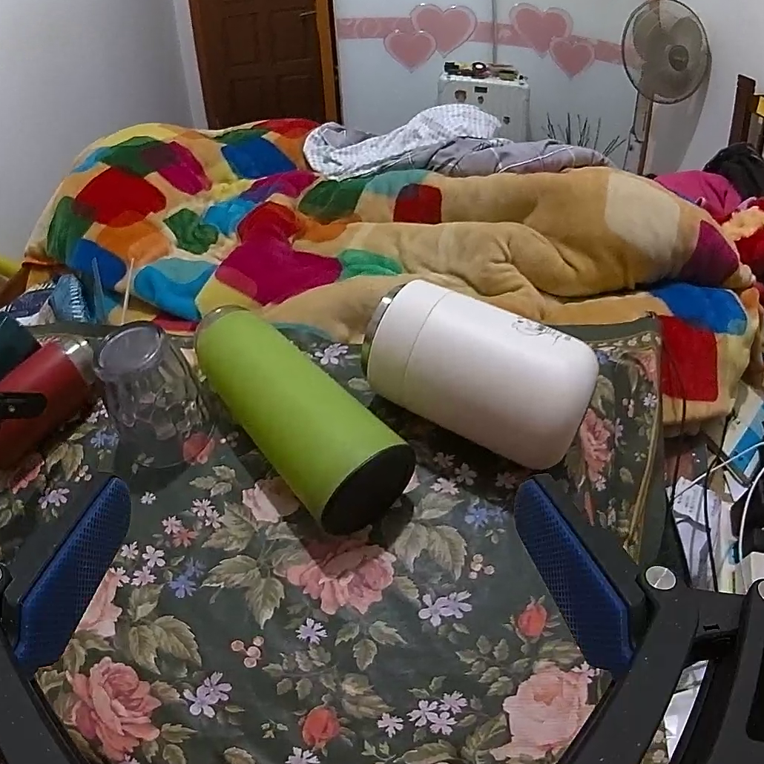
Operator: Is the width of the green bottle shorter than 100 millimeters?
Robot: yes
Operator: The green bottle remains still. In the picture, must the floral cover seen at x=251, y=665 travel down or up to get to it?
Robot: up
